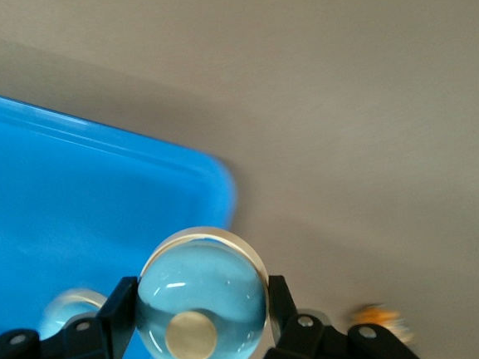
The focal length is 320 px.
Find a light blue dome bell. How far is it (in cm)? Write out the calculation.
Pixel: (202, 263)
Edges: (138, 298), (268, 298)
Apparent size = 268 - 138 = 130 px
Real size ≈ 5.6 cm
Depth = focal length · real size / apparent size = 320 · 5.6 / 130 = 13.8 cm
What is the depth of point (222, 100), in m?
0.267
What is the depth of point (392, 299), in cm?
29.7
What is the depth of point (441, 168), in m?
0.275
